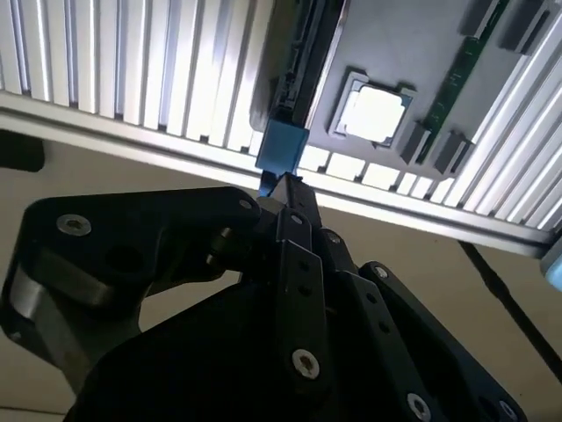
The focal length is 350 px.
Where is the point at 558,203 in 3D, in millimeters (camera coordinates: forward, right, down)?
(369, 299, -6)

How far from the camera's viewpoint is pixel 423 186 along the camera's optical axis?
35.9cm

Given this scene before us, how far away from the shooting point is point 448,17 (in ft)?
0.89

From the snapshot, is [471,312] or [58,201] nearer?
[58,201]

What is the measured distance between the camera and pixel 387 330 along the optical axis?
85 mm

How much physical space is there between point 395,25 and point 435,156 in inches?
4.83

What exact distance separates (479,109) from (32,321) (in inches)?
13.77

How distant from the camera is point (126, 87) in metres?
0.31

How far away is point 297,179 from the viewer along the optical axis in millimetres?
160

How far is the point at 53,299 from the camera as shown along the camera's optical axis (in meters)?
0.07

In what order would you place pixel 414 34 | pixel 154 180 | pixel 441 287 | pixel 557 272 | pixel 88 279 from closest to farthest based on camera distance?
pixel 88 279, pixel 414 34, pixel 557 272, pixel 154 180, pixel 441 287

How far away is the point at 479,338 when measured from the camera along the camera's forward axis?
1.69 metres

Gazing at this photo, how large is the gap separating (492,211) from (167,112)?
13.92 inches

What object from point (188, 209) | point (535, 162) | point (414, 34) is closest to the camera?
point (188, 209)

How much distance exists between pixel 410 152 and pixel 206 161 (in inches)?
7.73

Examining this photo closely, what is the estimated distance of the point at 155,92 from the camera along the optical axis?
1.023ft

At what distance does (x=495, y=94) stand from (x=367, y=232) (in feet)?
3.69

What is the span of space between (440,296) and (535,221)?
52.06 inches

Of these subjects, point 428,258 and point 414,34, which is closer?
point 414,34

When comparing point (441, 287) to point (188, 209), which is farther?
point (441, 287)

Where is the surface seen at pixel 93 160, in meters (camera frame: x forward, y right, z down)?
(1.263, -0.679, -0.177)

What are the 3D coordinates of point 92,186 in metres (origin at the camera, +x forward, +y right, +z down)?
(1.324, -0.715, -0.084)

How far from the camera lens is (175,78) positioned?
1.000ft
